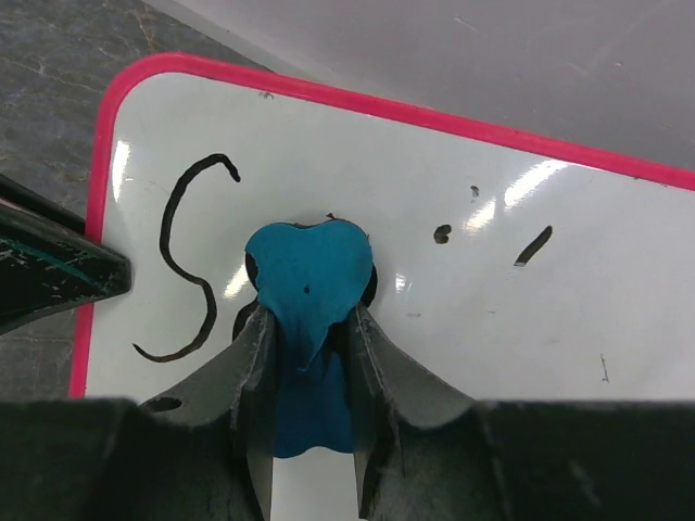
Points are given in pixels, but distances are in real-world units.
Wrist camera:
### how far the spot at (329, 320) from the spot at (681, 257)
11.9 cm

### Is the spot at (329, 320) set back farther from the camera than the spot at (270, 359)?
yes

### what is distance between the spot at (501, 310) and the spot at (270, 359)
8.9 cm

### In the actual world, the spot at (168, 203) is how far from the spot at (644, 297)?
16.1 cm

